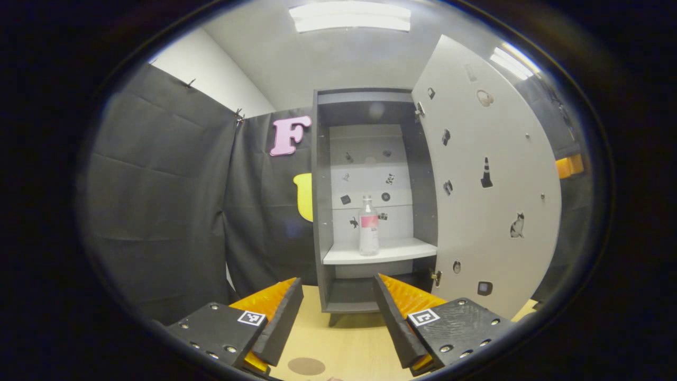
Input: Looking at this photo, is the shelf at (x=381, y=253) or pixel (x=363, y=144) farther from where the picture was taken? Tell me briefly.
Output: Pixel (x=363, y=144), by depth.
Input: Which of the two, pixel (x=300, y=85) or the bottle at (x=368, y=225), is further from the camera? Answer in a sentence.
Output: Pixel (x=300, y=85) is more distant.
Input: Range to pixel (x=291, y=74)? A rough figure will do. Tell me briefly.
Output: Maybe 1854 mm.
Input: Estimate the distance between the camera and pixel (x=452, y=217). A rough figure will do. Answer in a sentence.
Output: Its depth is about 365 mm.
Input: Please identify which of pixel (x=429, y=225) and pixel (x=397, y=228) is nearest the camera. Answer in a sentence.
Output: Pretty sure it's pixel (x=429, y=225).
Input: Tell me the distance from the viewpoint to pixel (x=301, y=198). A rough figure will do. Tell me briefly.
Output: 1025 mm, roughly.
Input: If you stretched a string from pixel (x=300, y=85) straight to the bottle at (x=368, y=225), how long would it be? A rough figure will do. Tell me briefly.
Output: approx 2708 mm
